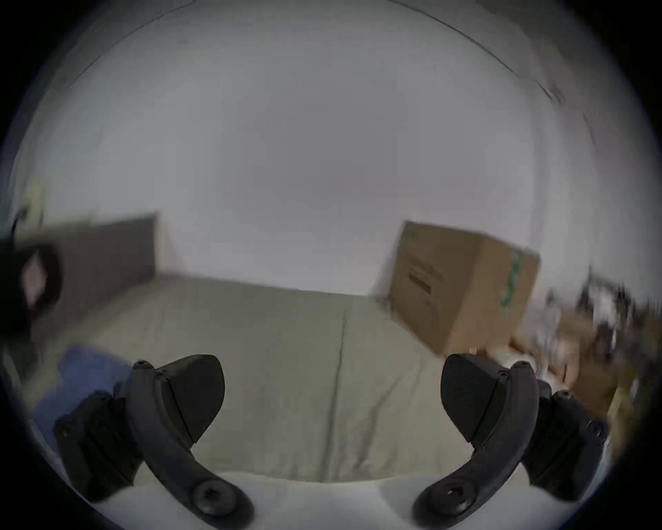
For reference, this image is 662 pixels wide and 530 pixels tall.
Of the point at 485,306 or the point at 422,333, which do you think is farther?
the point at 422,333

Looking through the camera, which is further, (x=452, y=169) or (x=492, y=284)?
(x=452, y=169)

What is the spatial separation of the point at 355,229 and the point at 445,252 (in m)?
0.510

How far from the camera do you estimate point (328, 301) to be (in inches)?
38.79

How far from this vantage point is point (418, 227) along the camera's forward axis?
892 millimetres

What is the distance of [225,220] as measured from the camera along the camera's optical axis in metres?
0.959

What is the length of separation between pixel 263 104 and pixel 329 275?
3.459 feet

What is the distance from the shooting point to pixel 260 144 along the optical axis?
2.854 ft

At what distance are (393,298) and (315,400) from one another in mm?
799

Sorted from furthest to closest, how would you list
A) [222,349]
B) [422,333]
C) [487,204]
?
[487,204] → [422,333] → [222,349]

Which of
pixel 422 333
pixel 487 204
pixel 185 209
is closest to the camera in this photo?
pixel 422 333

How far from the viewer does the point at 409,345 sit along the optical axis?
0.646 meters

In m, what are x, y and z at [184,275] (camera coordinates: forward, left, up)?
(1.008, 0.916, -0.064)

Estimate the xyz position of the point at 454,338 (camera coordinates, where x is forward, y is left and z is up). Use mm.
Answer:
(608, -466, -274)

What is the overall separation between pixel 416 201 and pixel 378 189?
0.249 meters

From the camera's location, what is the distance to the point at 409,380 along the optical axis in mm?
477

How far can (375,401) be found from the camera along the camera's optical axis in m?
0.407

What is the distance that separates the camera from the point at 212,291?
3.026ft

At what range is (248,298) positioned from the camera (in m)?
0.904

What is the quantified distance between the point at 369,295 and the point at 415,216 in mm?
538

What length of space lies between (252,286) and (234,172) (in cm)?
64.7

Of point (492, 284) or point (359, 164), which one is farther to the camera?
point (359, 164)

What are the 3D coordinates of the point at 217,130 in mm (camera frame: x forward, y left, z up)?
(809, 637, 756)
